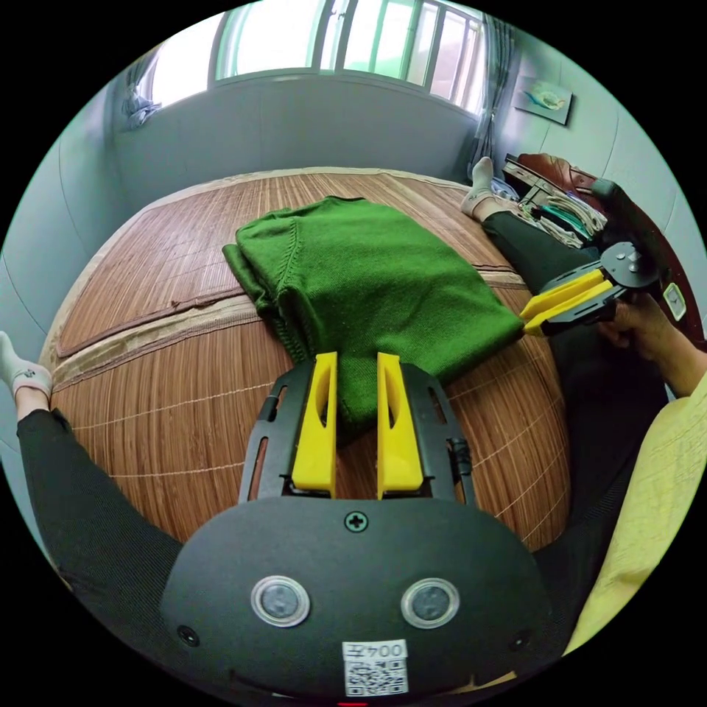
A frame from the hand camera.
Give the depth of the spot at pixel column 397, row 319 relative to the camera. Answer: 202 millimetres
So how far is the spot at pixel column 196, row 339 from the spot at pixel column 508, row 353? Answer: 388 millimetres
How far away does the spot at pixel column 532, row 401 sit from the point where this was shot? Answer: 207 millimetres
